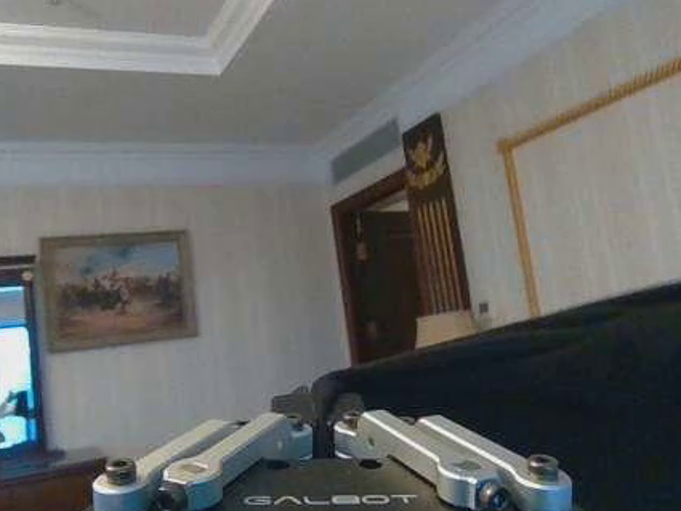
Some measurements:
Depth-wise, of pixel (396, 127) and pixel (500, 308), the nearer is pixel (500, 308).
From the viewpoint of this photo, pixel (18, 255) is three hundred centimetres away.
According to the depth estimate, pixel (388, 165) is three hundred thirty-eight centimetres from the camera.
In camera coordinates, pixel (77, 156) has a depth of three hundred twenty-seven centimetres.
